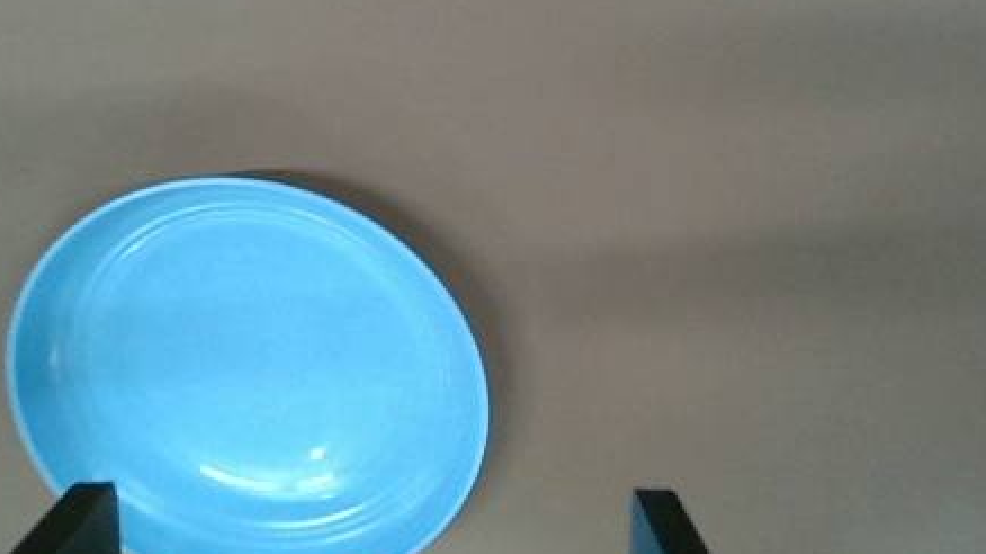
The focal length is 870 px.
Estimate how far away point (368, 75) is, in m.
0.33
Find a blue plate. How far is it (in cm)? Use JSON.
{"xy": [237, 352], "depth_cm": 37.2}
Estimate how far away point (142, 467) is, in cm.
39.3
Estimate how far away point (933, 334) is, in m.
0.35
